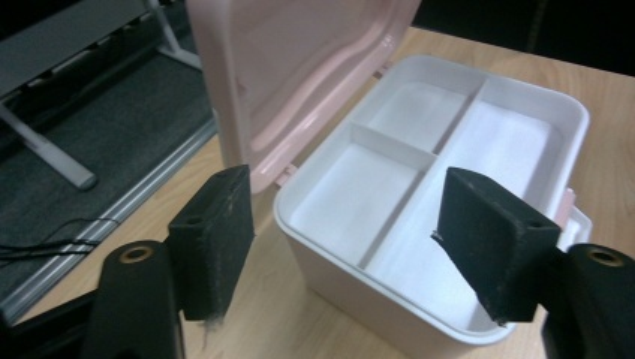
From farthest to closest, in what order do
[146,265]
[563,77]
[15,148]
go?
[15,148] → [563,77] → [146,265]

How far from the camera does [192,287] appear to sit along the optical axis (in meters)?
0.074

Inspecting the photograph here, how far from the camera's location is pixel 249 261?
1.117 ft

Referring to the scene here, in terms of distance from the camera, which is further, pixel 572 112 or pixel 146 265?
pixel 572 112

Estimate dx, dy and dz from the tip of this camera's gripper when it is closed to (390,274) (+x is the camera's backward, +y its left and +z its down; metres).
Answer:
(-0.100, -0.038, 0.055)

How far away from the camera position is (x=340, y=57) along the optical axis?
252mm

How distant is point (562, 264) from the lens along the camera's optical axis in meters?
0.066

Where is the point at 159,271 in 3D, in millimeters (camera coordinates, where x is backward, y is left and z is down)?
(-63, 31, 18)

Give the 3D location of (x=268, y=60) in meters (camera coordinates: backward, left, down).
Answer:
(-0.188, 0.028, -0.069)

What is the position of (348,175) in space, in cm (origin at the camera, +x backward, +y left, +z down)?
(-26.2, -2.5, -0.3)

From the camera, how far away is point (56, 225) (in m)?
1.126

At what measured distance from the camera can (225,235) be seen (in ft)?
0.264

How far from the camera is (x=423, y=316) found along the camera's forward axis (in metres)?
0.176

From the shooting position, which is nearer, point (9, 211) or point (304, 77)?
point (304, 77)

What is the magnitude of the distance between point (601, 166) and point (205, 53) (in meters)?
0.445

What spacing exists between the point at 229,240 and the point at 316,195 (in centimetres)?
17.2

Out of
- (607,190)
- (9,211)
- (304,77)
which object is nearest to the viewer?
(304,77)

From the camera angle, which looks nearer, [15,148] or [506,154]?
[506,154]

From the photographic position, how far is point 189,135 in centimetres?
133.5

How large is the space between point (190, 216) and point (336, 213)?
0.574 ft

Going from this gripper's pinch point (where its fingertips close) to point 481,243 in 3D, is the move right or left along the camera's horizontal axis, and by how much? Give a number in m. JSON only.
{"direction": "right", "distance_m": 0.031}

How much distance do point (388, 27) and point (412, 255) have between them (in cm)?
19.6

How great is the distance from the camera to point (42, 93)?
1.594 metres

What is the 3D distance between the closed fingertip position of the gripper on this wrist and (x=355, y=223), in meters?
0.128

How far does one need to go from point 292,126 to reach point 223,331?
0.666 ft

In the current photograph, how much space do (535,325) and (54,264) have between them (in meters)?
1.280

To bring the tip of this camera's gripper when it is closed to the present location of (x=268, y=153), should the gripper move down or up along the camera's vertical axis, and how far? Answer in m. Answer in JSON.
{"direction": "up", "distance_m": 0.026}
